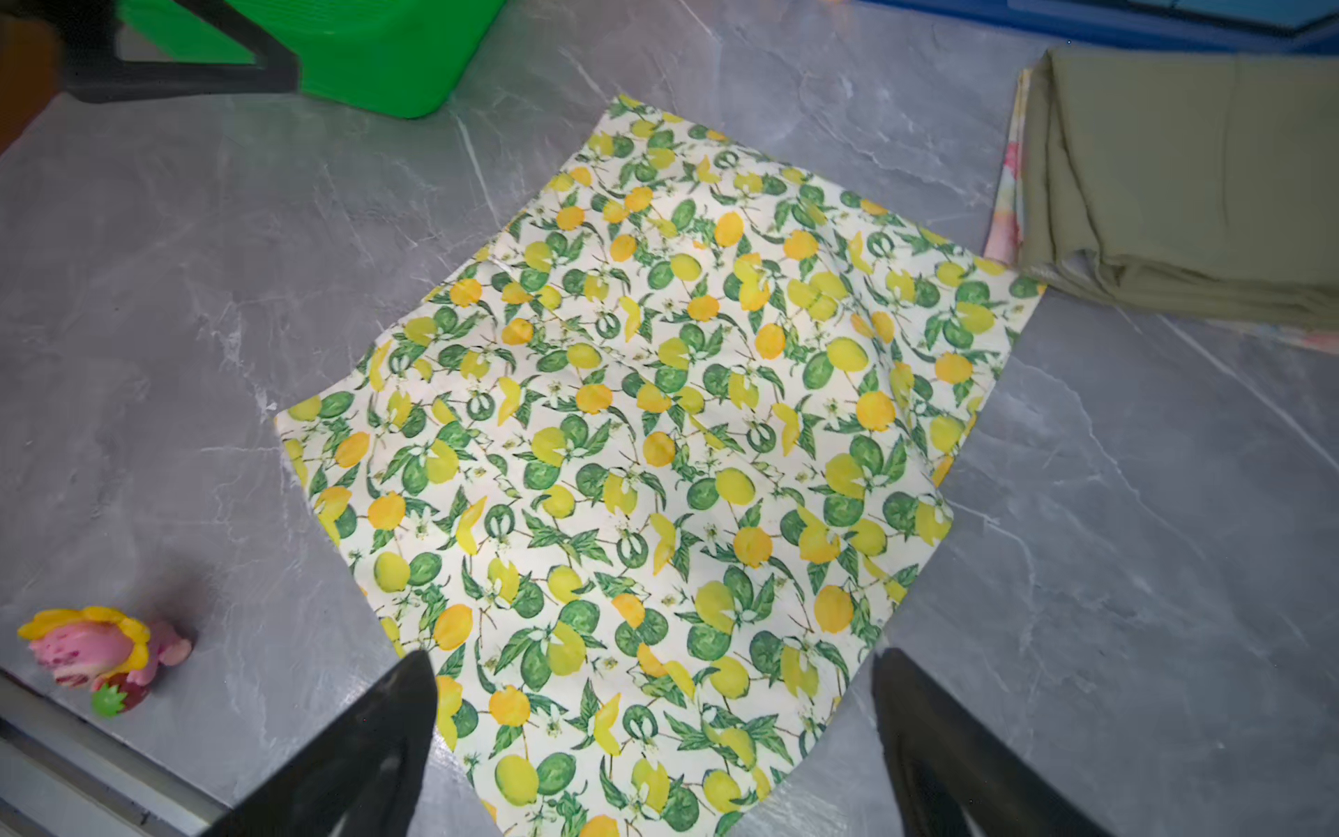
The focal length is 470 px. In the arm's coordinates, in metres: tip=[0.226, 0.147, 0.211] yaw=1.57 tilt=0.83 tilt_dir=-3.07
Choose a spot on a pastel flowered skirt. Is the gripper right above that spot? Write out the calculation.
Pastel flowered skirt: pixel (1008, 195)
Spot straight below the gripper: (671, 622)
Gap right in the image ≈ 0.259 m
Gap up in the image ≈ 0.277 m
Image right, in the arm's axes = (cos(yaw), sin(yaw)) = (cos(1.57), sin(1.57)) = (0.001, 1.000)
Image up, in the arm's axes = (-sin(yaw), cos(yaw)) = (-1.000, 0.001)
Move = gap right × image right + gap up × image up = 0.259 × (0.001, 1.000) + 0.277 × (-1.000, 0.001) = (-0.277, 0.259) m
Target = tip + move = (0.226, 0.147) + (-0.277, 0.259) = (-0.051, 0.406) m
Length of the move = √((-0.277)² + 0.259²) = 0.379 m
Lined up (within 0.02 m)? 0.379 ≥ 0.02, so no
